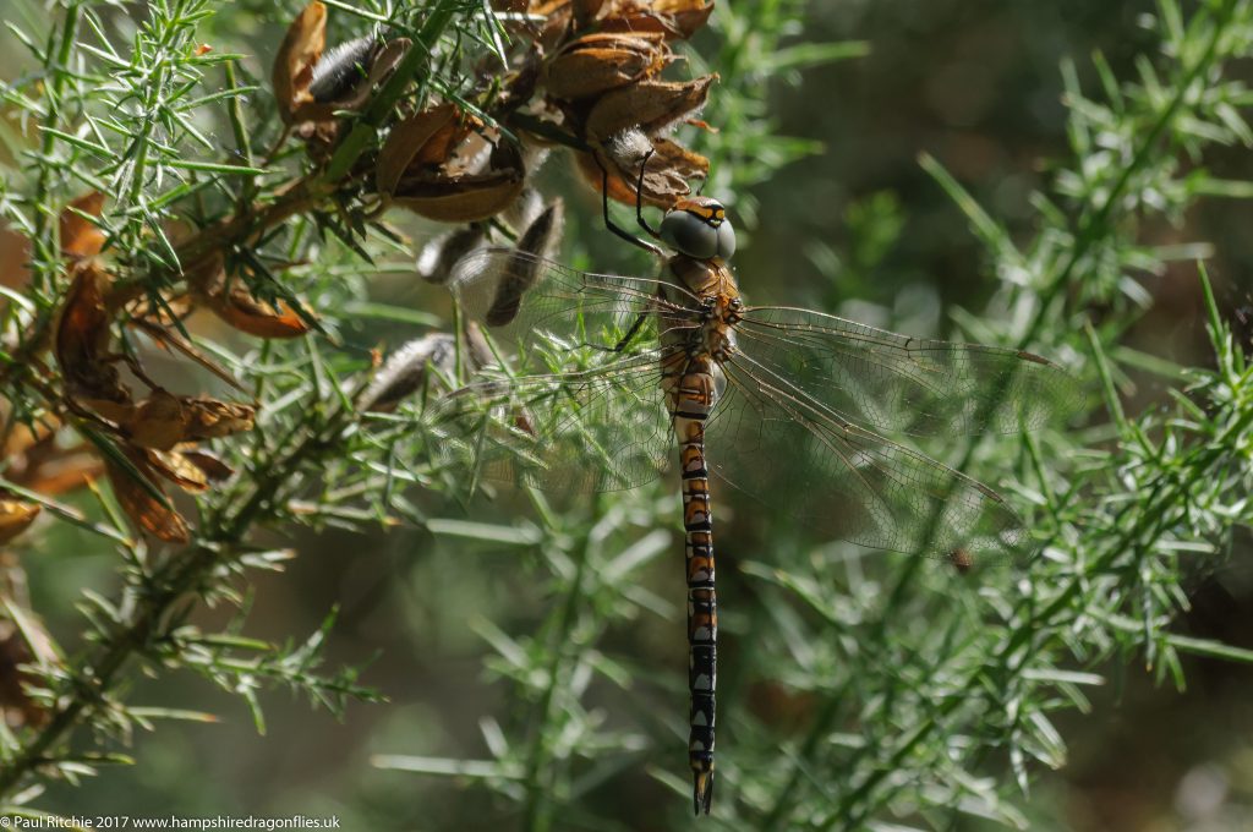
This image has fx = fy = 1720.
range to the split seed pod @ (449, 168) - 162 millimeters
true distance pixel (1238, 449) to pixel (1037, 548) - 26 millimeters
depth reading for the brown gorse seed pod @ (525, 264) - 176 millimeters
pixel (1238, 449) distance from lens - 188 millimeters
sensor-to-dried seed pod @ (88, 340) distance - 161 millimeters
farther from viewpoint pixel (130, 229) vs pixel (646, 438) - Pixel (646, 438)
